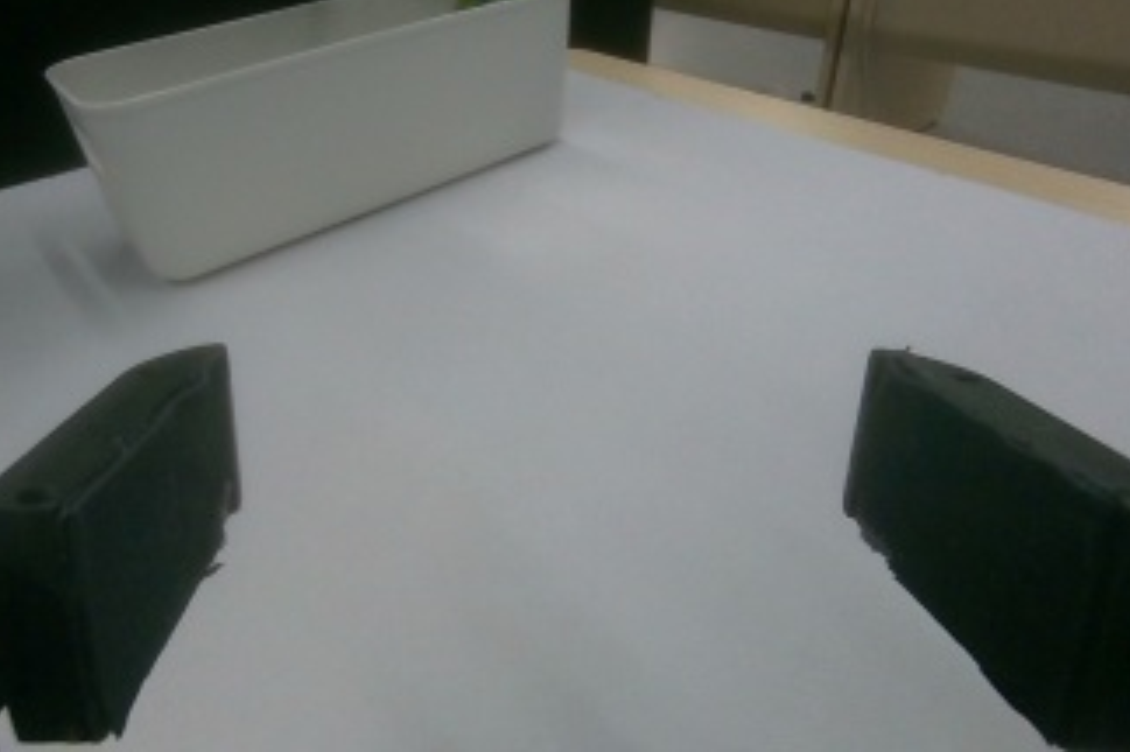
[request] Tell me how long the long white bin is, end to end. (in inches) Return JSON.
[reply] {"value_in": 10.1}
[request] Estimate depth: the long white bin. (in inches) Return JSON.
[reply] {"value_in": 13.9}
